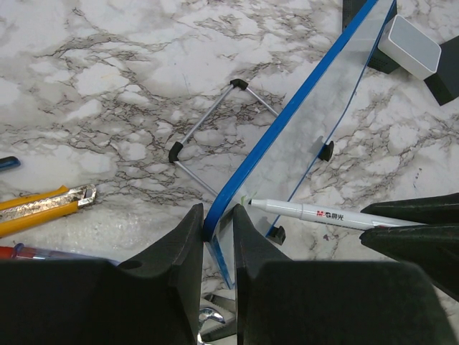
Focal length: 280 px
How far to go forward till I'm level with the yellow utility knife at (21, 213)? 6.2 centimetres
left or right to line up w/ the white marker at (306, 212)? right
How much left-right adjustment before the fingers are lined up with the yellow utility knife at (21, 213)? left by 19.4 centimetres
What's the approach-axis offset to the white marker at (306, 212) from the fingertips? 0.5 centimetres
